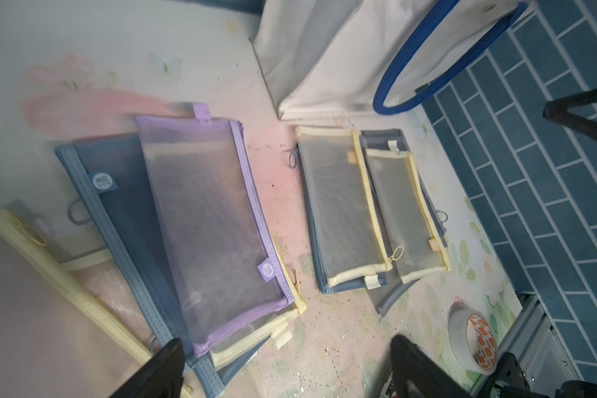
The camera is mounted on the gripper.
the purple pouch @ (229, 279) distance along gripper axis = 12.2 centimeters.
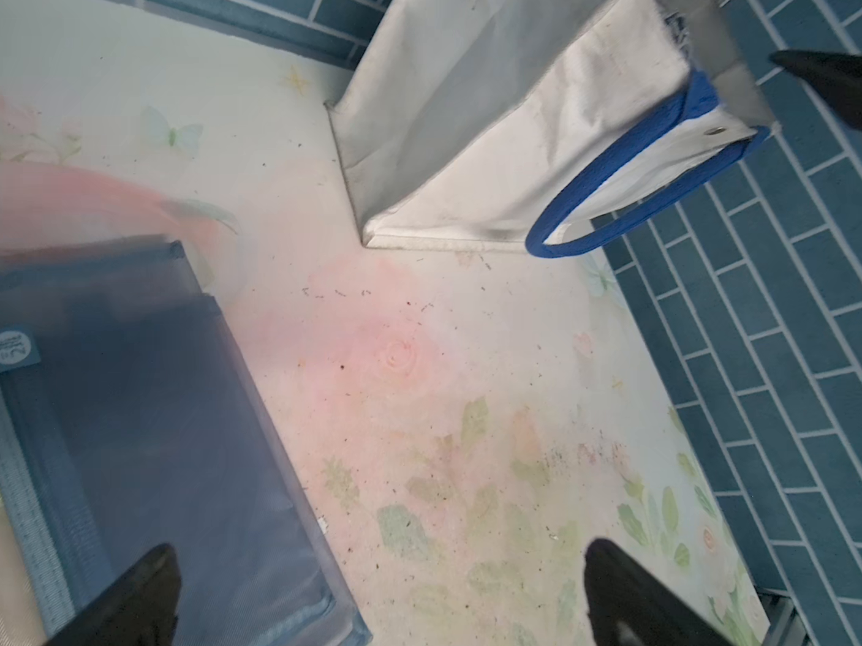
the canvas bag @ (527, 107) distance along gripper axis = 23.3 centimeters.
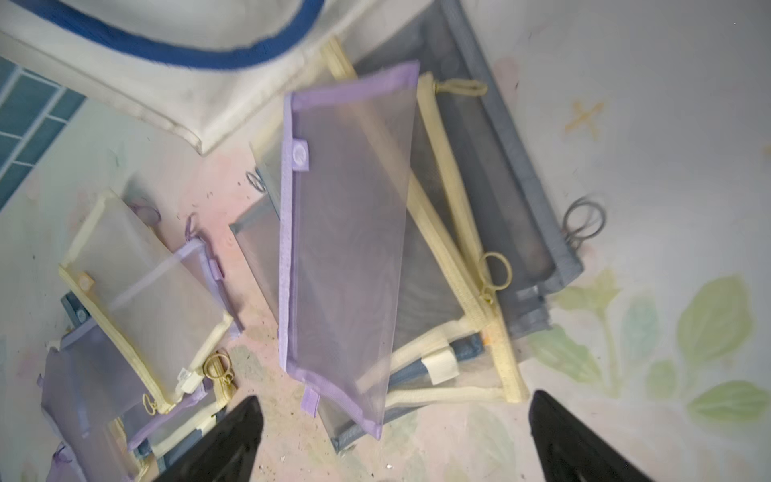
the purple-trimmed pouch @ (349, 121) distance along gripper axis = 16.6 centimeters.
